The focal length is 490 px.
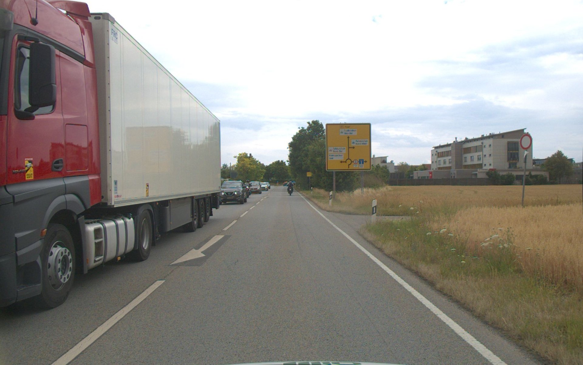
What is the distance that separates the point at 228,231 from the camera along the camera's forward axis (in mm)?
15004

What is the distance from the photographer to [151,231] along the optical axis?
1054cm

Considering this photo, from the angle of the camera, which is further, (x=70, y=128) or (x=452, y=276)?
(x=452, y=276)

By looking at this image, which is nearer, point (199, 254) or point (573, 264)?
point (573, 264)

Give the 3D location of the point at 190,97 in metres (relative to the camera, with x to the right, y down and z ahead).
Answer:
(-3.09, -2.29, 14.31)

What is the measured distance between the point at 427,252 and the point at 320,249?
2.56 m

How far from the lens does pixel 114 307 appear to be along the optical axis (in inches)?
235

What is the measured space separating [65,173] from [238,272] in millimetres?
3198

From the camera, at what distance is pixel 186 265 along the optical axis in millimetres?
8827

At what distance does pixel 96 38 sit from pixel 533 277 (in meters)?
7.37

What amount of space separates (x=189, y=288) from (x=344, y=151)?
3149 centimetres

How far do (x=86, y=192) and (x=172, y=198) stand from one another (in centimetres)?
502

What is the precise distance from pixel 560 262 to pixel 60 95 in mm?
7470

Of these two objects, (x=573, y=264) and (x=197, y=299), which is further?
(x=573, y=264)

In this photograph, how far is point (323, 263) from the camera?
9191mm

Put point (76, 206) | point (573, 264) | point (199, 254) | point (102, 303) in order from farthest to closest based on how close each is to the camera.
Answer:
point (199, 254) → point (573, 264) → point (76, 206) → point (102, 303)

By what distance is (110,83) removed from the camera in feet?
26.5

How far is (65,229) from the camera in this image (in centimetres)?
614

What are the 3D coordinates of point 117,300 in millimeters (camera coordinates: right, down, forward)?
(-2286, 1473, 6274)

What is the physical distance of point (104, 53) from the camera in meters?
7.68

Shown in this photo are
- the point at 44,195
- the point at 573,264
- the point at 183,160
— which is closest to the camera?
the point at 44,195

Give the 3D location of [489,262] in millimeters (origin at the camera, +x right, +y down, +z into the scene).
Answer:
(3243, 1334, 8230)

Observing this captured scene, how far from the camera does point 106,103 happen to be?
7.71 metres
